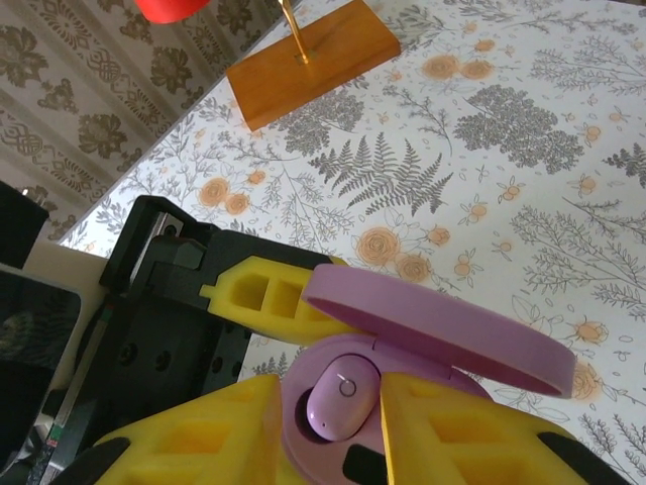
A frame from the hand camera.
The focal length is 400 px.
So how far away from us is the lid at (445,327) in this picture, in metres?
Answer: 0.073 metres.
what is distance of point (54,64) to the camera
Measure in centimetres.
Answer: 48.4 centimetres.
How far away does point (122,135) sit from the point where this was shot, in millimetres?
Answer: Depth: 587 millimetres.
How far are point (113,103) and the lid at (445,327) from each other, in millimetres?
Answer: I'd say 620 millimetres.
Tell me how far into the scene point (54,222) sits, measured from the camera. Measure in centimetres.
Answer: I'd estimate 57.5 centimetres.
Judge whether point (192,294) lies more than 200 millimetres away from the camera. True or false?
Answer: false
